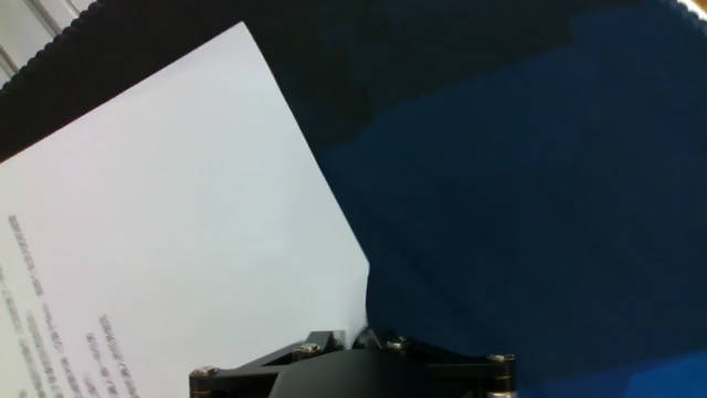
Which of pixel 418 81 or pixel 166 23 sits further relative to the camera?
pixel 166 23

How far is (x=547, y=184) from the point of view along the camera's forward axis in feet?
0.924

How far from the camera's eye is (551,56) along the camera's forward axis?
10.85 inches

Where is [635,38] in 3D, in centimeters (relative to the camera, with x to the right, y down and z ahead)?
(14.9, -9.0, 26.8)

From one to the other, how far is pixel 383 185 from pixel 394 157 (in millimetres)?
17

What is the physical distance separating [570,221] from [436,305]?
8.8 centimetres

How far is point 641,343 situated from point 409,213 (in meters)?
0.141

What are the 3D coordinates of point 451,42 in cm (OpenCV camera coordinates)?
(5.3, -9.3, 28.5)

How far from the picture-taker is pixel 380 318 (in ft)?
0.927

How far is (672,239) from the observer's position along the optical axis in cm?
27.0

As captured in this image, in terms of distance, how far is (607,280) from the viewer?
272 mm

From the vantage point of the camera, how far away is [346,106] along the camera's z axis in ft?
0.966

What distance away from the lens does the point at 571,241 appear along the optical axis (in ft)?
0.908

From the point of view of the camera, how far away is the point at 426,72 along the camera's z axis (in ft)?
0.941

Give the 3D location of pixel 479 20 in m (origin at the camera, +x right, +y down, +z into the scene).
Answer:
(0.070, -0.106, 0.286)

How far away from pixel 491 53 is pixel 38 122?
0.286m

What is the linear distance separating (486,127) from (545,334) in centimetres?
11.8

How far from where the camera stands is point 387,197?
29.1 cm

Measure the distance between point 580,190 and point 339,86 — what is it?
149 mm

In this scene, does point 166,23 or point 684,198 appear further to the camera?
point 166,23
